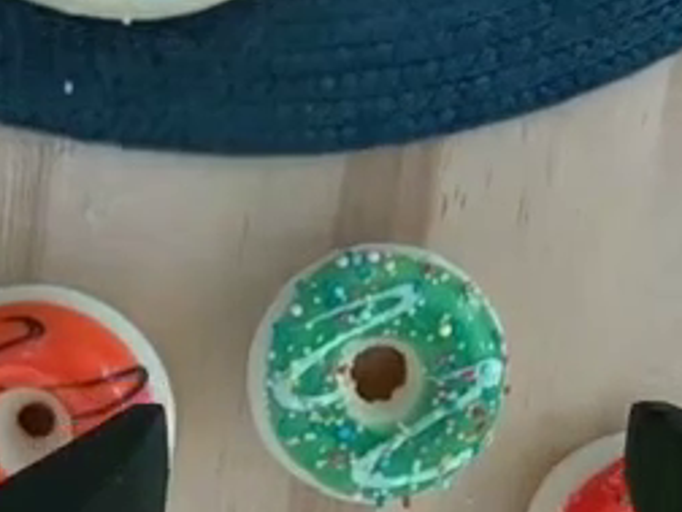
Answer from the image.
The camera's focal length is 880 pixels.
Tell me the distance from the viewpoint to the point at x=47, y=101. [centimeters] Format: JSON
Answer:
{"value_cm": 16.4}
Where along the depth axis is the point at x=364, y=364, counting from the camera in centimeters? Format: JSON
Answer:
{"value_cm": 16.9}
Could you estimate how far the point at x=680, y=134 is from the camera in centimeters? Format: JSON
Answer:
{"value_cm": 18.4}
